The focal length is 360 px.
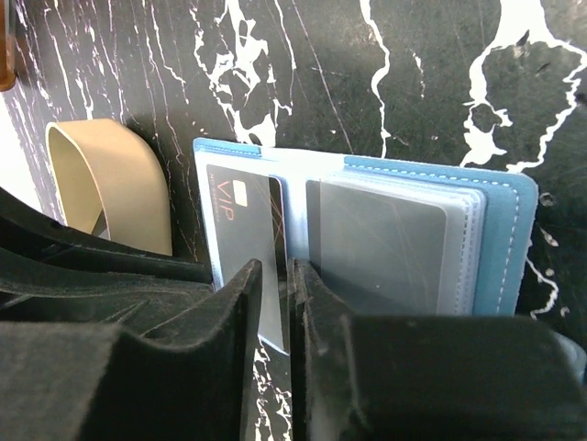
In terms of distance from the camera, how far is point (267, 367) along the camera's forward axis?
0.215m

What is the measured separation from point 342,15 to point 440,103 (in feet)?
0.140

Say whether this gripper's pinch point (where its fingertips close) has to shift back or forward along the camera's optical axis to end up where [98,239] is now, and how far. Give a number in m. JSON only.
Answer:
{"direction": "forward", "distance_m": 0.038}

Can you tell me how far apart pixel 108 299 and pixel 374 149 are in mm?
131

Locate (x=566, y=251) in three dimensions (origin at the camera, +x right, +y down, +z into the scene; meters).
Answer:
(0.067, 0.007, 0.088)

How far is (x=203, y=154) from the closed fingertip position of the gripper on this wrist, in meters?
0.066

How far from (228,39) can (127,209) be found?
0.370ft

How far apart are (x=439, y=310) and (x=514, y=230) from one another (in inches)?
1.27

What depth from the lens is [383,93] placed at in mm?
110

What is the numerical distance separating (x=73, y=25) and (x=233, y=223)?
0.223 m

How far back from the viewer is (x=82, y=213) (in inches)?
11.22

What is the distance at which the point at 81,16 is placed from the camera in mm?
252

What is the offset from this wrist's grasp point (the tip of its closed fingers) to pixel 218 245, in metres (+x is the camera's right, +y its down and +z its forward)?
(-0.031, -0.005, 0.038)

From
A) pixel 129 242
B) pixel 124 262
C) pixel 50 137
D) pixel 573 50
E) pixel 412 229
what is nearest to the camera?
pixel 573 50

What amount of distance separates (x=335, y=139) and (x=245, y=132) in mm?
51

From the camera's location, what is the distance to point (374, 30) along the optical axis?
0.106 m

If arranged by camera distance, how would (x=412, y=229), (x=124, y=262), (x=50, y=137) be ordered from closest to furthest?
(x=412, y=229)
(x=124, y=262)
(x=50, y=137)

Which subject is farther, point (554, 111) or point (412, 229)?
point (412, 229)

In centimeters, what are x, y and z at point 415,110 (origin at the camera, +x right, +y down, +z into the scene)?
(3.5, -3.3, 10.5)

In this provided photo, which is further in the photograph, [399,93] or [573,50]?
[399,93]

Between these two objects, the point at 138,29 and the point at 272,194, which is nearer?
the point at 272,194

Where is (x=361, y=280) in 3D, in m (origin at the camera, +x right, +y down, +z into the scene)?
(0.024, 0.020, 0.126)

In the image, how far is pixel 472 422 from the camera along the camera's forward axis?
2.9cm

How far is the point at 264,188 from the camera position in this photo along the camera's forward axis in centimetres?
14.6

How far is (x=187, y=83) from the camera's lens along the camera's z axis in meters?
0.182

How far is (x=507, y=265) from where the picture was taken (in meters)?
0.094

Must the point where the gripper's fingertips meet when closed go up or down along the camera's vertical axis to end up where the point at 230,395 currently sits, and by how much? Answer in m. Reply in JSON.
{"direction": "down", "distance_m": 0.026}
